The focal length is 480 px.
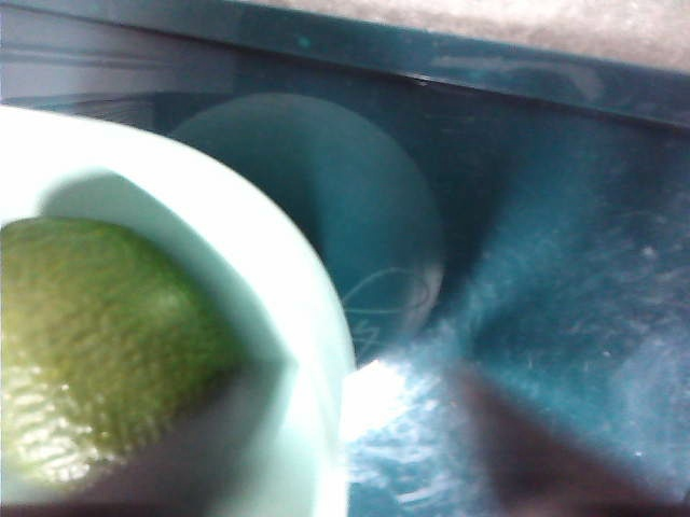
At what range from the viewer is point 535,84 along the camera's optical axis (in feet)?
0.330

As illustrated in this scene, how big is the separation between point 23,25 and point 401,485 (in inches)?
6.62

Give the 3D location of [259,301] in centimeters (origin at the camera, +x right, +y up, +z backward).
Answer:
(-2.2, -1.0, -11.2)

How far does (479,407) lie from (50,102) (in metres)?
0.138

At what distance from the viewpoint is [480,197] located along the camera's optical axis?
113mm

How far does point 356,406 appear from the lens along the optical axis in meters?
0.142

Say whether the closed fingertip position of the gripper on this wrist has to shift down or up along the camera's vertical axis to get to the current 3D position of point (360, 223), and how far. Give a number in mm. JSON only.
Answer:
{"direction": "up", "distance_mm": 38}

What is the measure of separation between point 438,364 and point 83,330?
85 millimetres

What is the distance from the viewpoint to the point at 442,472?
140 millimetres

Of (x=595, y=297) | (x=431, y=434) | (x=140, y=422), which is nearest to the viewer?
(x=140, y=422)

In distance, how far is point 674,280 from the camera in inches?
4.24

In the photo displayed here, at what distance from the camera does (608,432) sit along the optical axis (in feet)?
0.405

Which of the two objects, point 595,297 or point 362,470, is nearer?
point 595,297

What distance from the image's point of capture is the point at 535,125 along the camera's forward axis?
10.5 centimetres

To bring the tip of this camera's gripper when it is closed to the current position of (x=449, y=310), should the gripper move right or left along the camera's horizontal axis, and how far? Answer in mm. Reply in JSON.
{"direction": "right", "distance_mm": 24}

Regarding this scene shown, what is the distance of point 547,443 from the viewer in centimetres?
8.2

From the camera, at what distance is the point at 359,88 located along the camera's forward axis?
113mm

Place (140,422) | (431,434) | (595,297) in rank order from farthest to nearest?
(431,434) → (595,297) → (140,422)

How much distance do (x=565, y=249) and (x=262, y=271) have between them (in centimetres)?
7.0

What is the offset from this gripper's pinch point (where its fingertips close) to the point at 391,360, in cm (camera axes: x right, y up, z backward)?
(1.0, 0.1, -1.1)

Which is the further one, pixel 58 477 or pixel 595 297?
pixel 595 297

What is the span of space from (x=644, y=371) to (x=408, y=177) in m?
0.073

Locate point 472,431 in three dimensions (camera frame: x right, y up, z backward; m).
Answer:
(0.023, -0.034, -0.095)

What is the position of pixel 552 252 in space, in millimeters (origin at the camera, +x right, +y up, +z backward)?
(46, 1, -113)

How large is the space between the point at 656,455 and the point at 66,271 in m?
0.144

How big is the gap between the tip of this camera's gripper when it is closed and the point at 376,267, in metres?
0.028

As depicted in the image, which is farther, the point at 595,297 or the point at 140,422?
the point at 595,297
